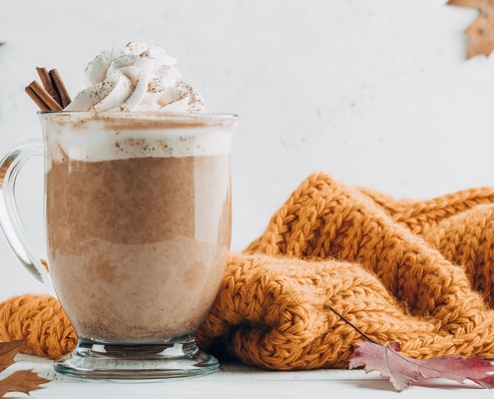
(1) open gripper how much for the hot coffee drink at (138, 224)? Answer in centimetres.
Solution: About 8.2cm.
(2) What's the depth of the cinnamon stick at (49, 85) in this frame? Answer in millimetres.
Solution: About 533mm.
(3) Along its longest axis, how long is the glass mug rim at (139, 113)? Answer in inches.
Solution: About 3.4in.
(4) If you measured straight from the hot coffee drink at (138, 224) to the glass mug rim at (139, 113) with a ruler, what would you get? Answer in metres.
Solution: About 0.049m.
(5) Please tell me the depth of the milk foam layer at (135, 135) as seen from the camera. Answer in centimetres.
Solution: About 48.5cm.
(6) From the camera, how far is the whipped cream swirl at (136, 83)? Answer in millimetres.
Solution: About 514mm.
